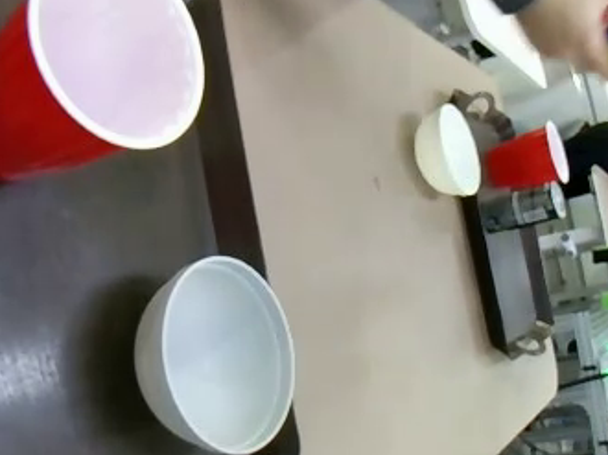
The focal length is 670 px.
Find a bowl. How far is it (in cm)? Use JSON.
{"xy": [216, 352], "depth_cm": 42.3}
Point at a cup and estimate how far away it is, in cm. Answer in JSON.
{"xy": [81, 56], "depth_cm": 29.6}
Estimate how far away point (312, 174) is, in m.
0.615
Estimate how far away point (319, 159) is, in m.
0.633
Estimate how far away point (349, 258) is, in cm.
64.7
